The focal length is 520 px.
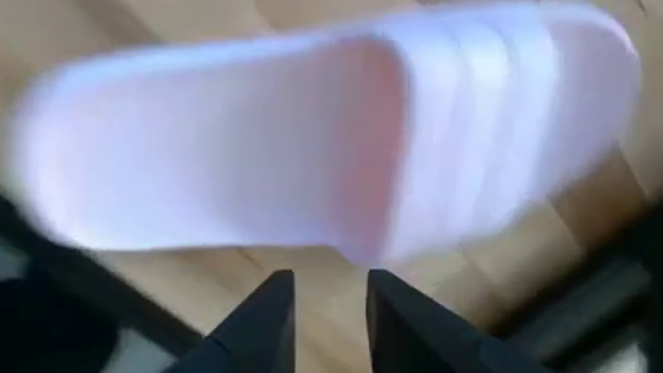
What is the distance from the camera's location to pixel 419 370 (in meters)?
0.075

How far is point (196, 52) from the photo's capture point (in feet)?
0.648

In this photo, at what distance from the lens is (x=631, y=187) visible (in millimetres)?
306

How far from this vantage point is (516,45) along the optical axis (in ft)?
0.619

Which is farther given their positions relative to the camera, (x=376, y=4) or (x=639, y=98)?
(x=639, y=98)

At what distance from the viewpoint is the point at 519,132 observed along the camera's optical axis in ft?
0.658

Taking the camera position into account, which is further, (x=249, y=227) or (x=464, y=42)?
(x=249, y=227)

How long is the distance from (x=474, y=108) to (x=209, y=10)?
0.111 metres

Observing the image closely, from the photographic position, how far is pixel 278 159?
0.710ft

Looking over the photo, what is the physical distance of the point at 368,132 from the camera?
0.641ft

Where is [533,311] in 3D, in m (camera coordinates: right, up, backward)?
(0.120, -0.074, -0.317)

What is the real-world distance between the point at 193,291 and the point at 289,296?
0.184 m

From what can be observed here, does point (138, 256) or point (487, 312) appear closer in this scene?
point (138, 256)

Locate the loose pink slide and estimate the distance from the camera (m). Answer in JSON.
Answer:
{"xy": [328, 129], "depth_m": 0.208}

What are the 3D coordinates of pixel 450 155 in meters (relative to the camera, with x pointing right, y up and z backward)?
(0.041, 0.011, -0.188)

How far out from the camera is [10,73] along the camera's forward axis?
19.6 cm

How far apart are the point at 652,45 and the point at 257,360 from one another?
28.2 cm

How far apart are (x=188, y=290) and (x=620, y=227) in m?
0.248
